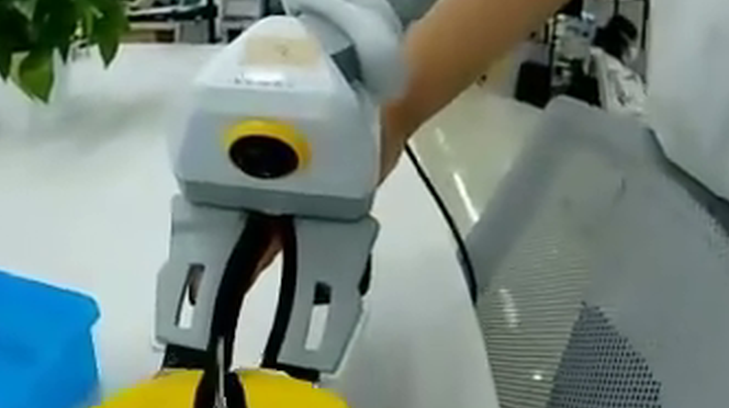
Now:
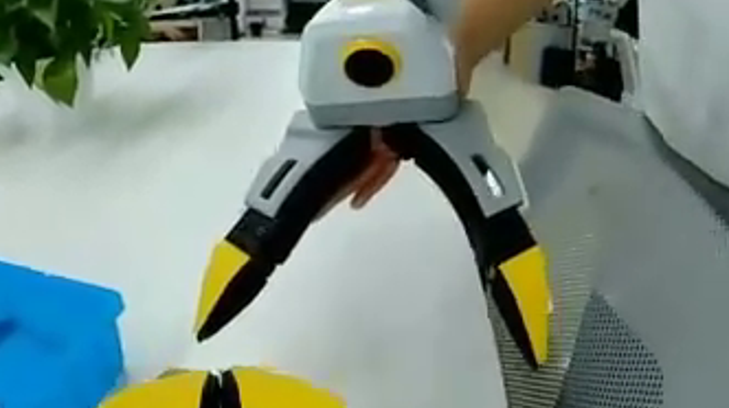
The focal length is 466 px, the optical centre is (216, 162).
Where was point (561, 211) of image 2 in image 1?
[554, 225]
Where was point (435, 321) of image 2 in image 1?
[426, 335]
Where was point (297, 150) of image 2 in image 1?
moved
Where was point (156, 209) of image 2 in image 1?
[132, 211]
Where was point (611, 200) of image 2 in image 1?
[606, 214]
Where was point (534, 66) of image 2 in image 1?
[511, 82]
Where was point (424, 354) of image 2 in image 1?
[416, 369]
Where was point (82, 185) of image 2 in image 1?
[54, 183]
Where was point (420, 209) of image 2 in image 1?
[405, 219]
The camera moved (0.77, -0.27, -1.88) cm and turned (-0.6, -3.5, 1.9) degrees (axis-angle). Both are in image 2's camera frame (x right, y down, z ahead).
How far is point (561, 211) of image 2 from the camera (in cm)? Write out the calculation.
Match in image 1: (554, 225)
Lens distortion: too large to triangulate
Depth by eye: about 29.1 cm
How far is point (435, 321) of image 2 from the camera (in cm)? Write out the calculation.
Match in image 1: (426, 335)
Lens distortion: too large to triangulate
Depth by eye: about 27.6 cm
